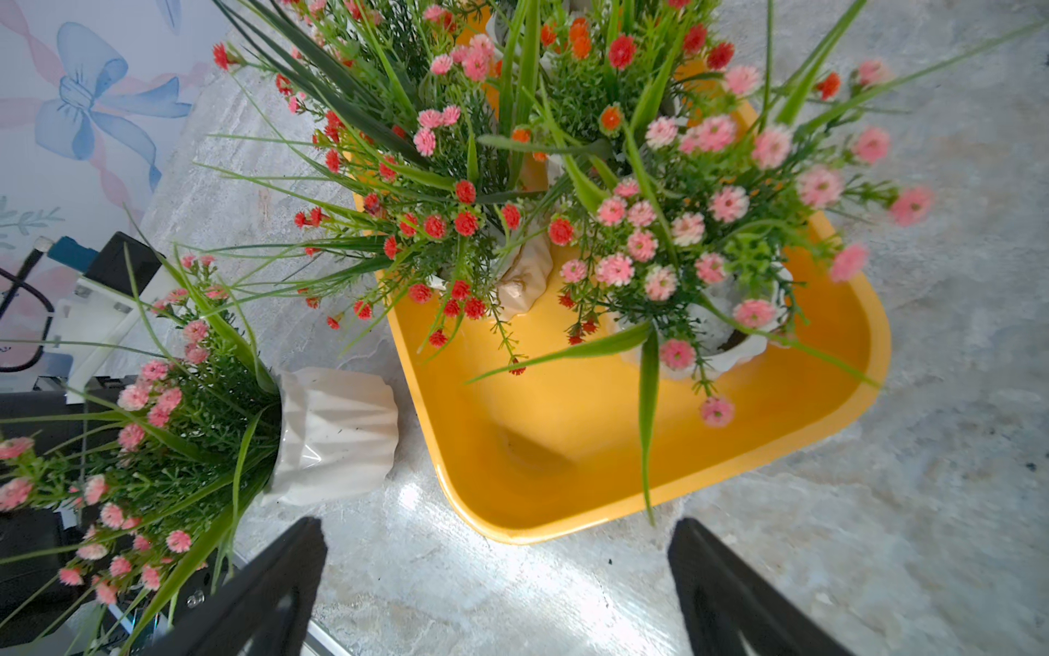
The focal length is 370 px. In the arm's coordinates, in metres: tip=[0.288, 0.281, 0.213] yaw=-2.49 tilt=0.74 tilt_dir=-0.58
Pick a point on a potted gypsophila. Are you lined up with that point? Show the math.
Potted gypsophila: pixel (216, 433)
Where the gripper would land, going straight down: (579, 461)
Gap right in the picture: about -0.208 m
Gap up in the picture: about 0.018 m
Picture right, in the arm's axes = (cos(yaw), sin(yaw)) = (cos(-2.49), sin(-2.49)) = (-0.795, -0.606)
Picture up, in the arm's axes = (-sin(yaw), cos(yaw)) = (0.606, -0.795)
Move = gap right * picture right + gap up * picture up = -0.208 * (-0.795, -0.606) + 0.018 * (0.606, -0.795) = (0.176, 0.112) m
Target = tip + move = (0.288, 0.281) + (0.176, 0.112) = (0.464, 0.393) m
Distance to move = sqrt(0.176^2 + 0.112^2) = 0.209 m
Lined up (within 0.02 m)? 0.209 >= 0.02, so no
